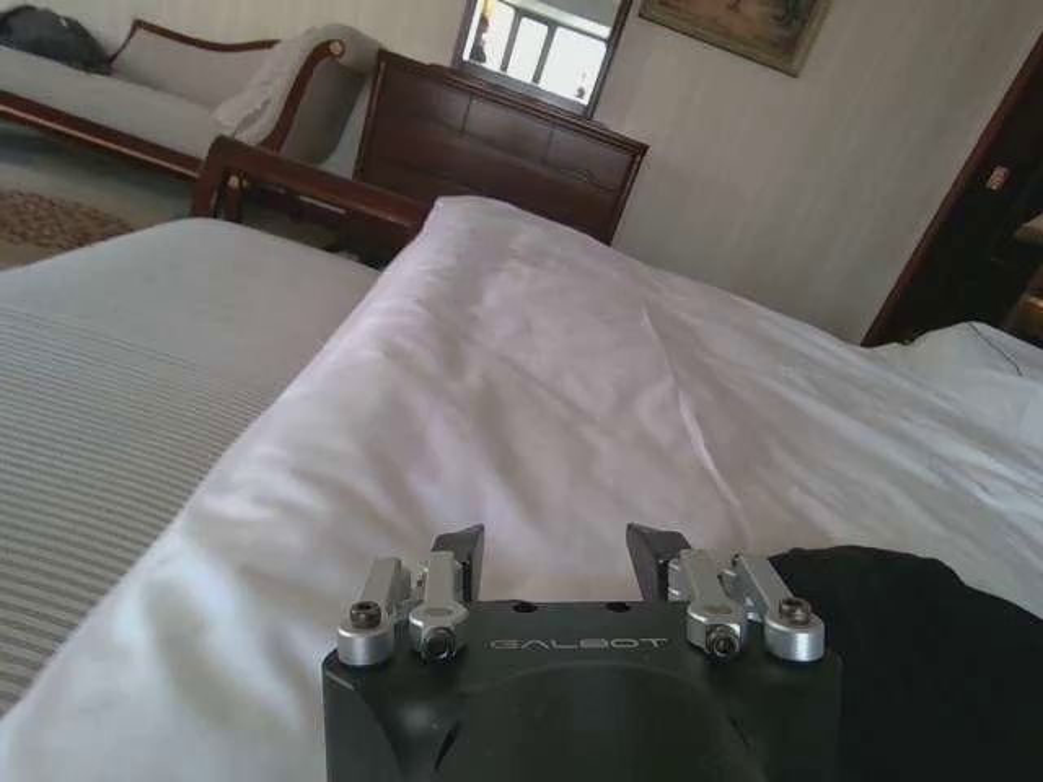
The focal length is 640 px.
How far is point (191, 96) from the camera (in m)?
2.935
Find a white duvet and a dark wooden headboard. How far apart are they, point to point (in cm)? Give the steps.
White duvet: at (548, 390), depth ≈ 55.7 cm
Dark wooden headboard: at (447, 134), depth ≈ 264.6 cm
Gap across the image ≈ 114.2 cm
Depth gap = 264.6 - 55.7 = 208.9 cm
Distance = √(gap across the image² + depth gap²) = √(114.2² + 208.9²) = 238.1 cm
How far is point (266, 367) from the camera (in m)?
0.789
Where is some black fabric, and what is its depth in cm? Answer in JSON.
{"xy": [942, 658], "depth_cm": 34.1}
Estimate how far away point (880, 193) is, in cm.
317.8
